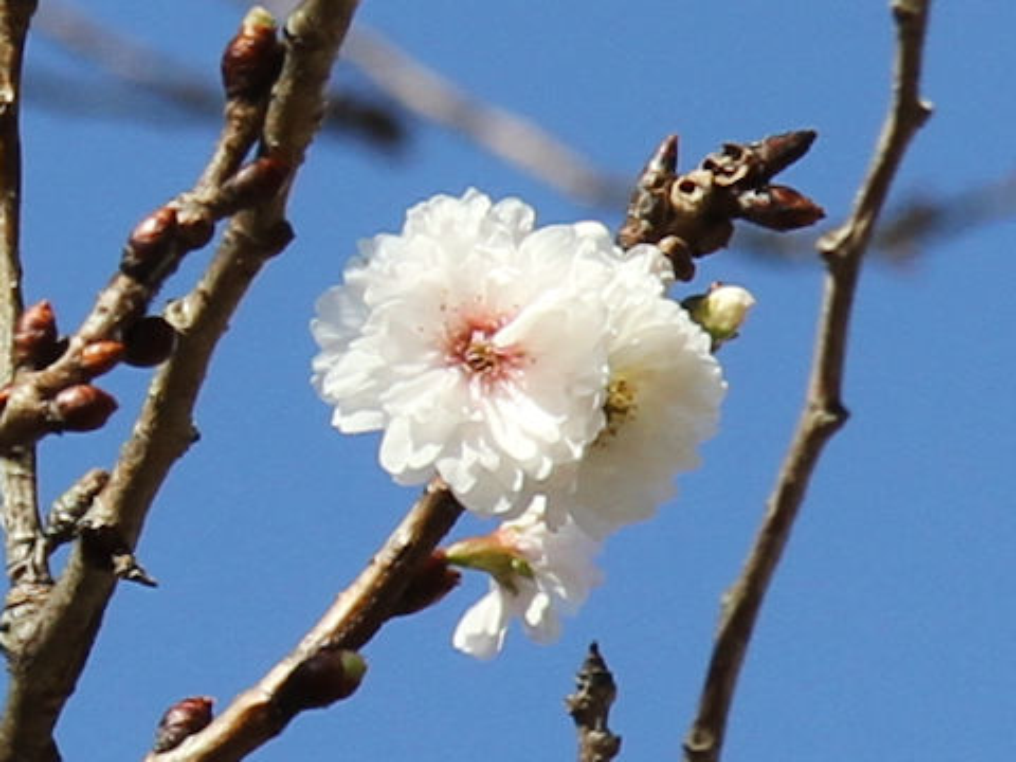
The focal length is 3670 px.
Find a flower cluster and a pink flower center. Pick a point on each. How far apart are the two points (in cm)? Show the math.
Flower cluster: at (519, 386), depth ~ 35.7 cm
Pink flower center: at (483, 350), depth ~ 36.1 cm
Gap in the image plane ~ 0.5 cm
Depth gap = 36.1 - 35.7 = 0.4 cm
Total distance = sqrt(gap in the image plane**2 + depth gap**2) = sqrt(0.5**2 + 0.4**2) = 0.6 cm
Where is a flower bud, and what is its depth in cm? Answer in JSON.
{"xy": [252, 58], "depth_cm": 33.1}
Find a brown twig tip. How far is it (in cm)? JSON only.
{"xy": [716, 197], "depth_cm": 34.5}
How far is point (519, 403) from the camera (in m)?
0.35
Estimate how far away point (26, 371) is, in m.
0.33
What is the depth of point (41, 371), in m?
0.33
